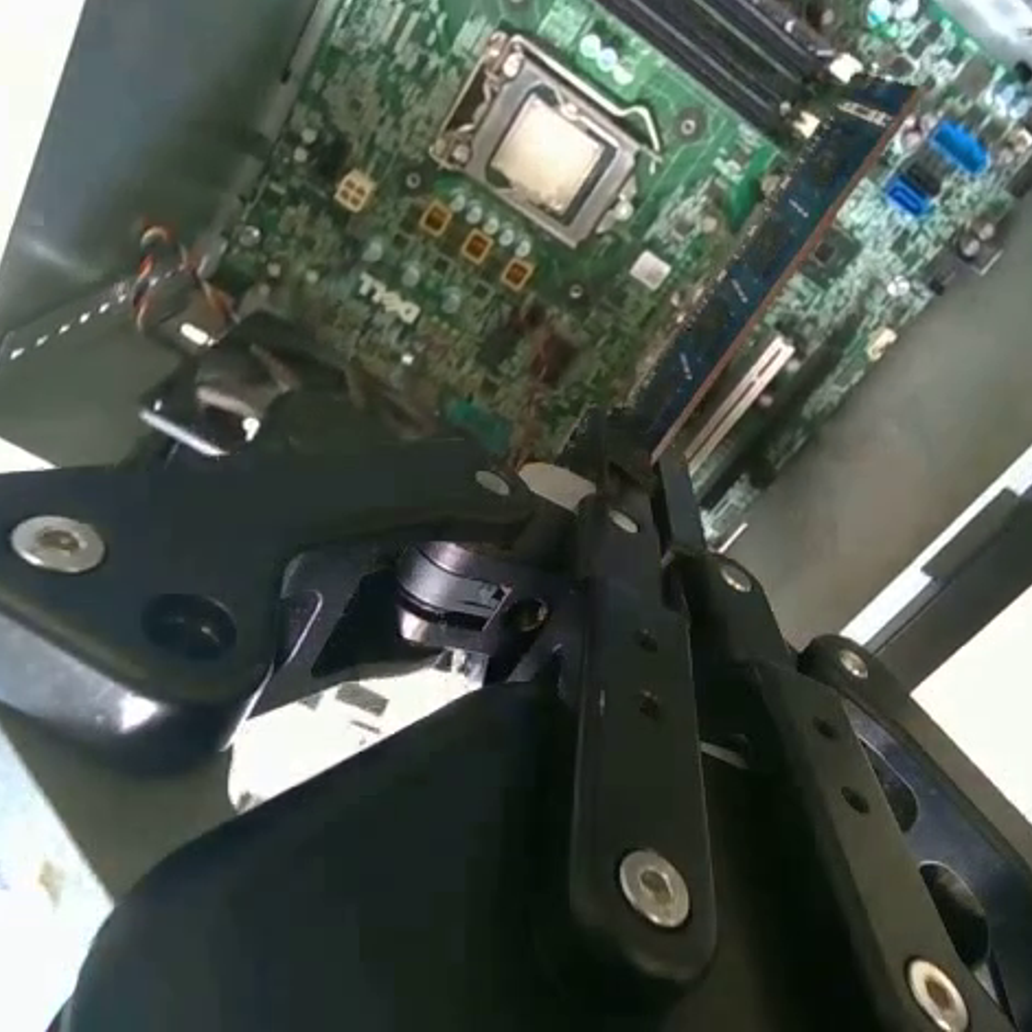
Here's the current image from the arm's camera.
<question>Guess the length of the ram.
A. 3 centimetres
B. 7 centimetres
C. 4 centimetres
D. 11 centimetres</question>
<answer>B. 7 centimetres</answer>
